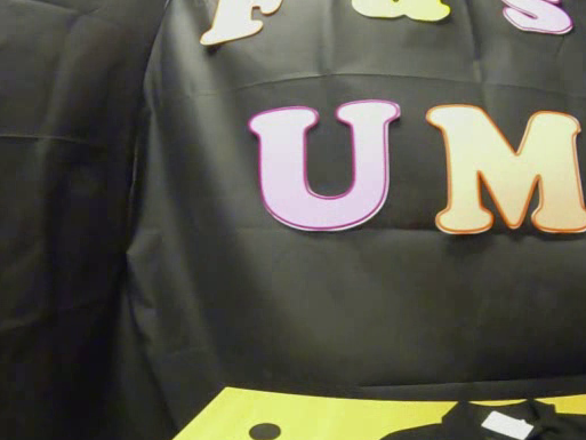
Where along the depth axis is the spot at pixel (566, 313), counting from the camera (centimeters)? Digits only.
56.0
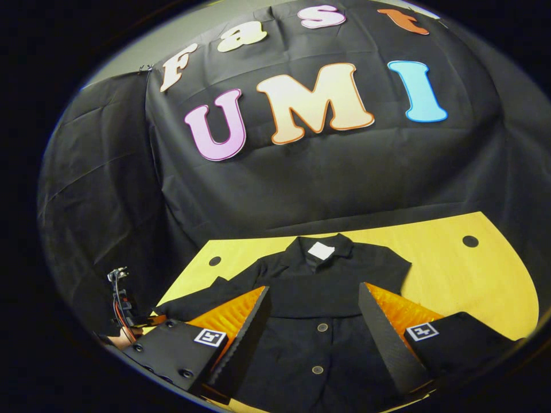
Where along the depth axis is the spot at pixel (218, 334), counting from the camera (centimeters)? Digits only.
6.7
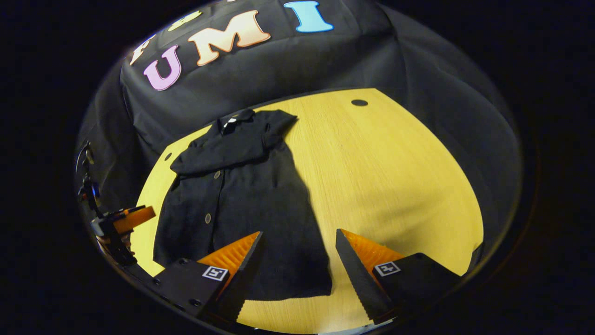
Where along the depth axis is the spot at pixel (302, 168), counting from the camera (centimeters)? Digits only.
27.3
